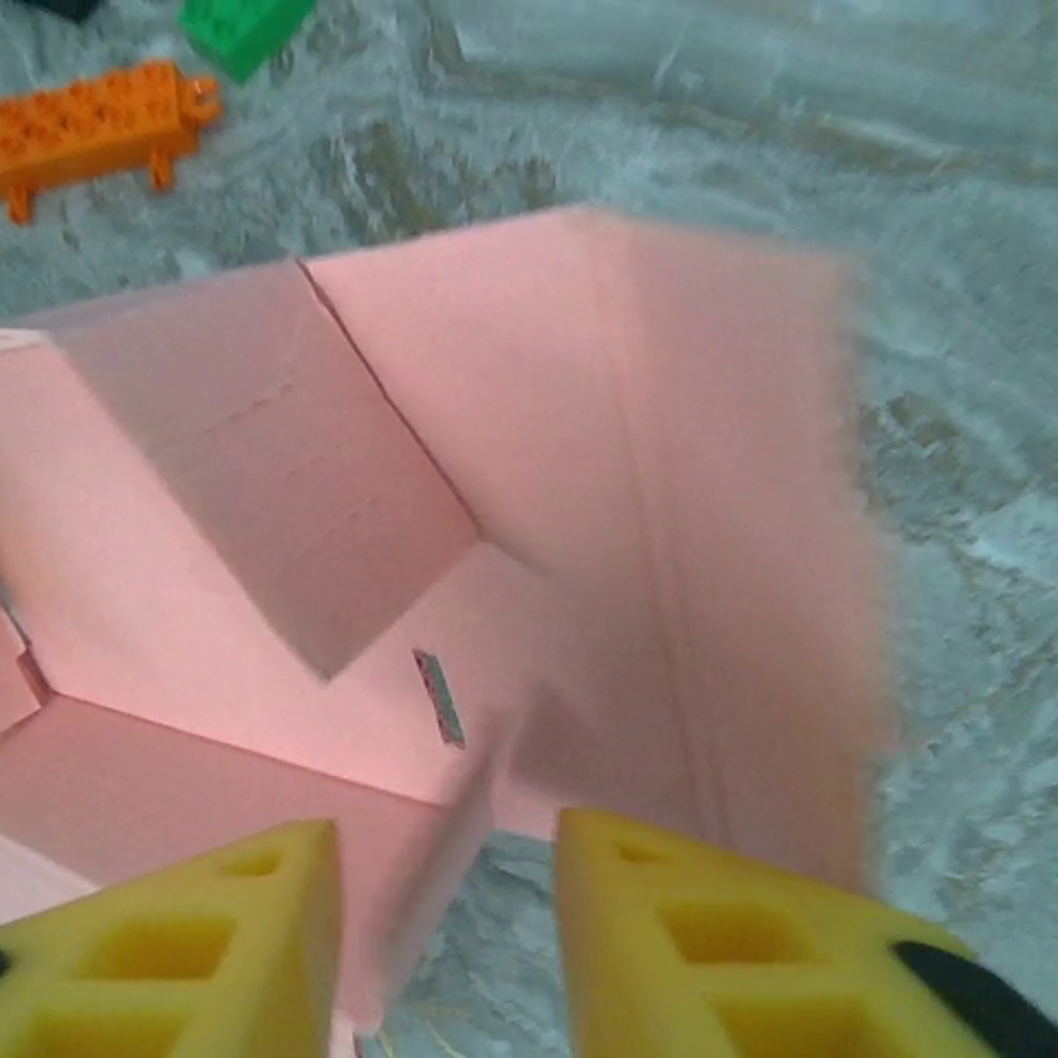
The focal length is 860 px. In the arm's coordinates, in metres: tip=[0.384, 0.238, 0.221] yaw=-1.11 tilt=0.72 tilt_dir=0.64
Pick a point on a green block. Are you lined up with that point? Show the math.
Green block: pixel (239, 34)
Spot straight below the gripper: (499, 820)
Offset right in the picture ≈ -0.106 m
Offset up in the picture ≈ 0.294 m
Picture right, in the arm's axes = (cos(yaw), sin(yaw)) = (cos(-1.11), sin(-1.11)) = (0.445, -0.896)
Picture up, in the arm's axes = (-sin(yaw), cos(yaw)) = (0.896, 0.445)
Move = offset right * picture right + offset up * picture up = -0.106 * (0.445, -0.896) + 0.294 * (0.896, 0.445) = (0.216, 0.226) m
Target = tip + move = (0.384, 0.238) + (0.216, 0.226) = (0.600, 0.464) m
Distance to move = sqrt(0.216^2 + 0.226^2) = 0.313 m
Lined up (within 0.02 m)? 0.313 >= 0.02, so no
